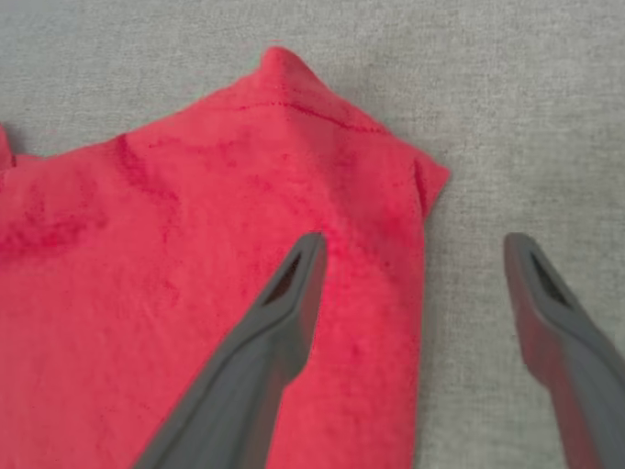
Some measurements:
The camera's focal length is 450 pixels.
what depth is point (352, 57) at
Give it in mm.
195 mm

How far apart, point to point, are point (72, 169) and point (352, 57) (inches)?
5.3 in

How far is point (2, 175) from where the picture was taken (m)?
0.233 m

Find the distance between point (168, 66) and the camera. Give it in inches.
9.3 in

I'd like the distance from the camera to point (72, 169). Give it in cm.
22.1 cm

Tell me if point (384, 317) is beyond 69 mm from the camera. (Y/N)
Y

